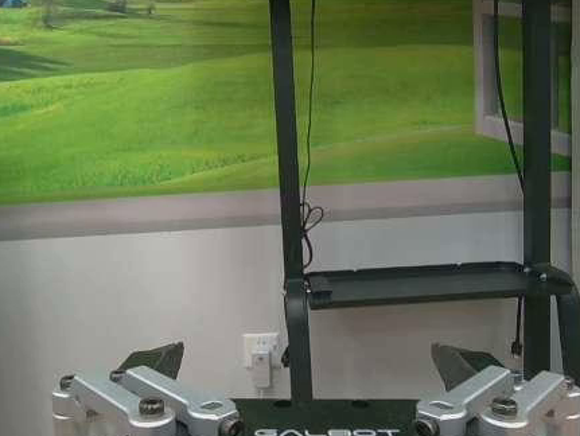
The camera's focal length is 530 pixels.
The camera is separated from the surface at (271,166) by 4.0 ft.
The camera is separated from the surface at (323,384) by 4.2 ft.
Seen from the camera, the surface at (329,133) lies at a depth of 4.0 ft.
The distance of the surface at (55,167) from the surface at (329,133) is about 2.1 ft.
Looking through the camera, the surface at (55,167) is about 4.0 ft away.
The surface at (545,62) is at a depth of 3.5 ft.
